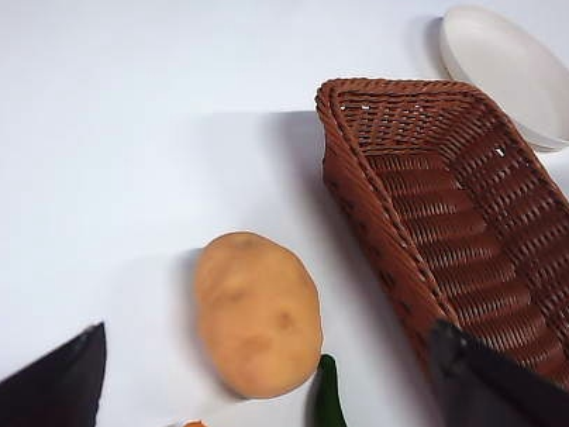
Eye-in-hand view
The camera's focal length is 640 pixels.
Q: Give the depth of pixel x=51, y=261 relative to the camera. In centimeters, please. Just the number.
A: 34.7
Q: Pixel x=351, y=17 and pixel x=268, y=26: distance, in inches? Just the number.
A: 4.6
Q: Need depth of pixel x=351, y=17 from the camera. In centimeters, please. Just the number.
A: 65.3
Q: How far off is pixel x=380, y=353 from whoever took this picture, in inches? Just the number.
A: 16.2
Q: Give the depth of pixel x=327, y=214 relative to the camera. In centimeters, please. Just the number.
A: 46.5
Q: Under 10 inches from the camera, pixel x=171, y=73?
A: no
